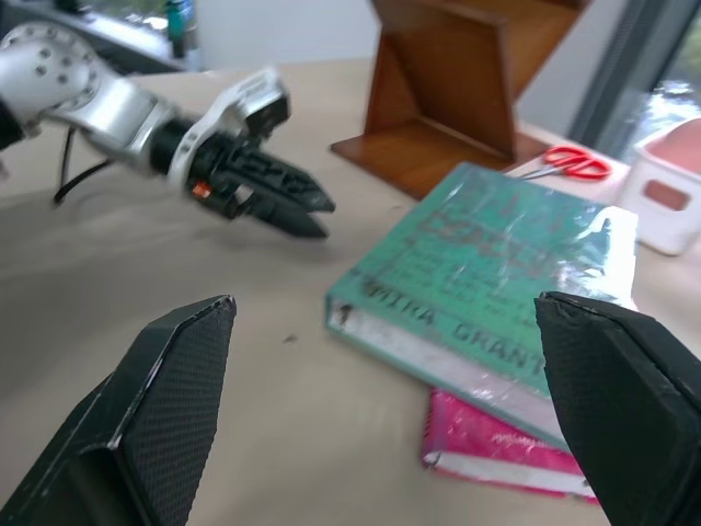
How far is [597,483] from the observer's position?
0.074 meters

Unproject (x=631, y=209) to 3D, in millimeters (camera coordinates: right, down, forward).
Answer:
(283, -55, 423)

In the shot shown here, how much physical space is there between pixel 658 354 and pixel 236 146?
288 mm

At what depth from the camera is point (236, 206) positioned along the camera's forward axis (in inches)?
12.57

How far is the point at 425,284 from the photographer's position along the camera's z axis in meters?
0.278

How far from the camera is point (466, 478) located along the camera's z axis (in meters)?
0.233

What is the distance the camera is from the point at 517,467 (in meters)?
0.223

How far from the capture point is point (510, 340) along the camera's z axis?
0.800ft

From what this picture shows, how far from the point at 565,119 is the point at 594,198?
35.4 centimetres

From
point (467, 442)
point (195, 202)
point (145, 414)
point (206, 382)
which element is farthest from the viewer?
point (195, 202)

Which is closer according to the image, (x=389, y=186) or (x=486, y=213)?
(x=486, y=213)

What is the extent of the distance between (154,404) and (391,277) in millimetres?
224

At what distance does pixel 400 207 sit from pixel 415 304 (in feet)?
0.615

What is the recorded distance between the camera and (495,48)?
372 mm

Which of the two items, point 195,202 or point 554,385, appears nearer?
point 554,385

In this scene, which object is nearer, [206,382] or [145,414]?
[145,414]

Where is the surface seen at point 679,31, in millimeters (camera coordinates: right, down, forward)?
(581, -408, 743)

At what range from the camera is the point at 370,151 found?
0.502 m

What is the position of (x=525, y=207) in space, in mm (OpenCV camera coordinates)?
(148, -47, 354)

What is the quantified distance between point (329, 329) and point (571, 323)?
210mm

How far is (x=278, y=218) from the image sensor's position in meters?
0.337

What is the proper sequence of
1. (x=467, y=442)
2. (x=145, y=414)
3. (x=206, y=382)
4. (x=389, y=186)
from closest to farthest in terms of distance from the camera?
(x=145, y=414) → (x=206, y=382) → (x=467, y=442) → (x=389, y=186)

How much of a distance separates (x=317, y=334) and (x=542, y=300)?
0.217m
